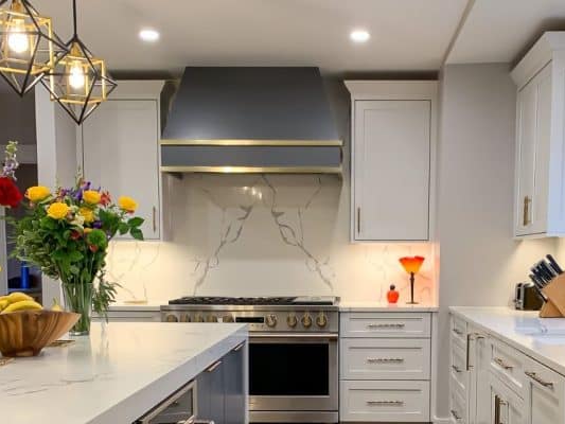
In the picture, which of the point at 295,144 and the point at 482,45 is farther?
the point at 295,144

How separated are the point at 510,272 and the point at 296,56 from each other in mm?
2007

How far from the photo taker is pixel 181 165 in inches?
128

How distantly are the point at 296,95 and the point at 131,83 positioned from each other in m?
1.21

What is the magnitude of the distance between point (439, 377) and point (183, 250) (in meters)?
2.12

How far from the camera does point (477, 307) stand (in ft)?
9.85

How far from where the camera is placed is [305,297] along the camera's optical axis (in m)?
3.60

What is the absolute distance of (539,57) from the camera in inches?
98.7

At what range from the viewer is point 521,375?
180 cm

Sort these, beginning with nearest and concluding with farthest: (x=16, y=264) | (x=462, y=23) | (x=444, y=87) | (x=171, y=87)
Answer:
(x=462, y=23)
(x=444, y=87)
(x=171, y=87)
(x=16, y=264)

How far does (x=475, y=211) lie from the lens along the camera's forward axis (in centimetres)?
303

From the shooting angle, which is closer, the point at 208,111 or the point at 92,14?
the point at 92,14

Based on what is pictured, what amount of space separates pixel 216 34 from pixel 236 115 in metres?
0.58

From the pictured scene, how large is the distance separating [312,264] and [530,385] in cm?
215

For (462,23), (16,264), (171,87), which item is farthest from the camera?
(16,264)

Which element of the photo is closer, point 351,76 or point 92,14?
point 92,14

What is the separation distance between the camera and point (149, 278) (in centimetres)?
384

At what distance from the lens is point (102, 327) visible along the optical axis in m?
1.96

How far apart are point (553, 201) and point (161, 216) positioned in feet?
8.40

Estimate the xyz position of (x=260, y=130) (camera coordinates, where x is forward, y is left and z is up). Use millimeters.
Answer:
(3238, 146, 547)

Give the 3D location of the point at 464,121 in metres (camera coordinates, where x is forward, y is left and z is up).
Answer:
(3.03, -1.20, 0.59)

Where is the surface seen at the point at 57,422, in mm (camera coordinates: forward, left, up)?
(905, 405, -382)

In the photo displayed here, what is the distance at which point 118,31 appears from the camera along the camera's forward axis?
286 cm
